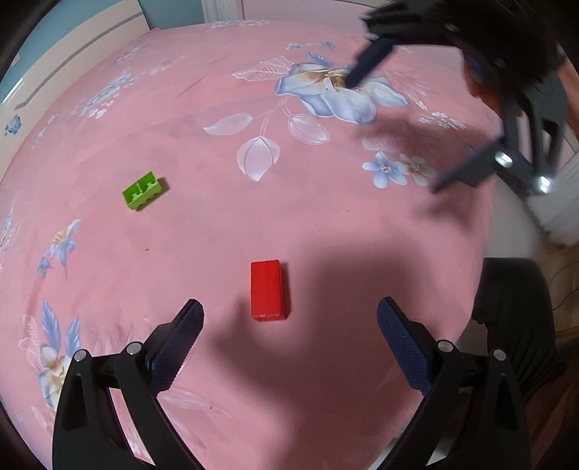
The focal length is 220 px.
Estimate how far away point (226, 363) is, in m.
0.135
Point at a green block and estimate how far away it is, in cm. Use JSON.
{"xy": [143, 191], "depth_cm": 19.6}
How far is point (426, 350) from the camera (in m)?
0.065
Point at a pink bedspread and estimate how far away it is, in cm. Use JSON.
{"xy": [326, 224], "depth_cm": 17.6}
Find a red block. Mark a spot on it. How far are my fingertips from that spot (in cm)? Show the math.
Where the fingertips would meet: at (291, 297), depth ≈ 13.1 cm
Red block: at (267, 291), depth ≈ 14.1 cm
Forward = object depth - fingertip depth = 14.1 - 13.1 = 1.0 cm
Right of the fingertips ≈ -1.6 cm
Down from the fingertips ≈ -0.1 cm
Straight-line distance = √(forward² + right² + down²) = √(1.0² + (-1.6)² + (-0.1)²) = 1.9 cm
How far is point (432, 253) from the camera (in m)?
0.156
